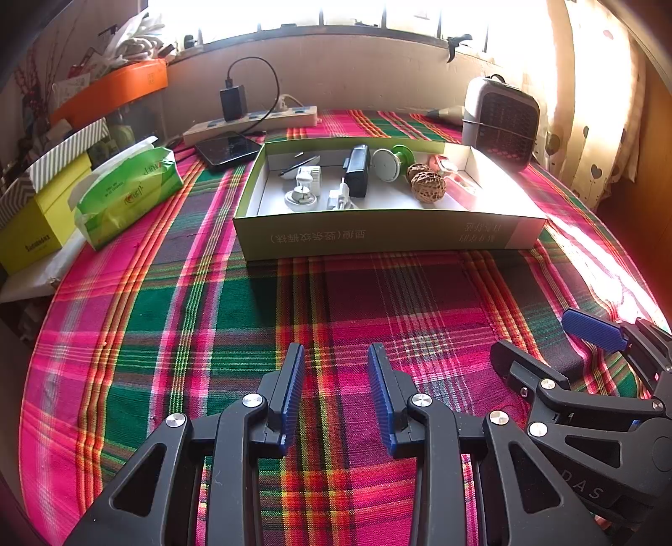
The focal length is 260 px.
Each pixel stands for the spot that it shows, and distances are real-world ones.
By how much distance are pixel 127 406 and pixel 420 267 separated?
20.5 centimetres

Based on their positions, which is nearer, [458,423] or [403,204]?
[458,423]

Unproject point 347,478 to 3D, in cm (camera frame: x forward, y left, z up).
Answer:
(8.9, -0.5, -8.3)

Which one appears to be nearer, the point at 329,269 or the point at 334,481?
the point at 334,481

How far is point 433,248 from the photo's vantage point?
0.173m

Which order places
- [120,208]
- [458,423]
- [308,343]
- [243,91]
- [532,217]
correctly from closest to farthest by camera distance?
[458,423]
[308,343]
[532,217]
[120,208]
[243,91]

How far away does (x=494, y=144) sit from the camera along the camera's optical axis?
0.266 m

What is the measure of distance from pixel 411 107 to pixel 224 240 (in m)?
0.576

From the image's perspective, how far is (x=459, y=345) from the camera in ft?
0.426

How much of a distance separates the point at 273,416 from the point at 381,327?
82mm

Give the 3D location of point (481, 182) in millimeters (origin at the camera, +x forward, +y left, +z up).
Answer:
(243, -164, 117)

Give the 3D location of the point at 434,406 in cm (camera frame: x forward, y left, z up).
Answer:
(7.3, -3.2, -3.9)

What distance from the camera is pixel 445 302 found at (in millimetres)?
149

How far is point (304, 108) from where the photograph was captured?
0.397m

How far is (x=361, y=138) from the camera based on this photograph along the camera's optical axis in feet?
0.784

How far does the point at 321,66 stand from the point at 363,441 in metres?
0.639

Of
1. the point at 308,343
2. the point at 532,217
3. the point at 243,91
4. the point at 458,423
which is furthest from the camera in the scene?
the point at 243,91

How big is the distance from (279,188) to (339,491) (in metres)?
0.237

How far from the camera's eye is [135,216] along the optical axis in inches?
8.14

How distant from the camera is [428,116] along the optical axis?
0.453 m

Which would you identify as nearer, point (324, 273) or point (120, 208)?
point (324, 273)

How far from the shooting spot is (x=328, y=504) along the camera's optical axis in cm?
8.1

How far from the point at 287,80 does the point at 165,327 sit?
56.6 cm
